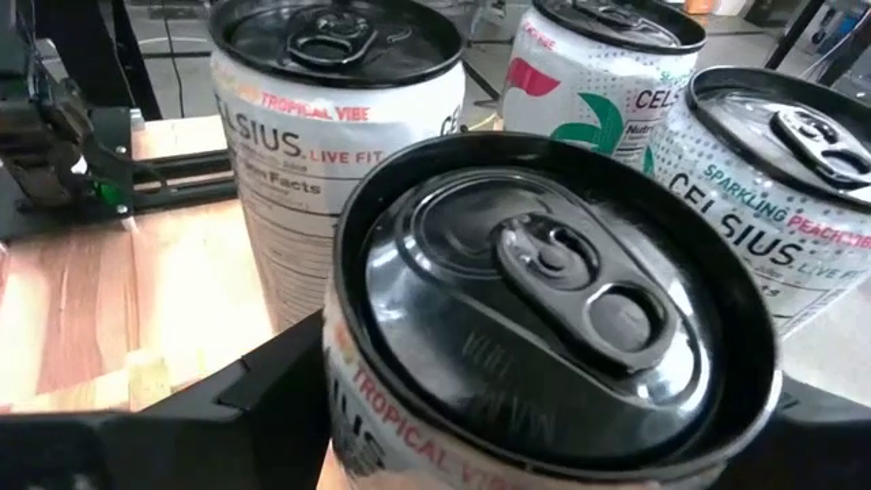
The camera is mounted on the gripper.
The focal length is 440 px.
1. Suppose an object were set at the exact midpoint of the silver-topped can at (603, 52) and the printed label at (313, 135). Would it show up left of the silver-topped can at (603, 52) in the image?
Yes
2. A list of the two items meant to run from left to right was accidentally written right to left. Which item heads that mistaken list, the silver-topped can at (603, 52) or the printed label at (313, 135)?
The silver-topped can
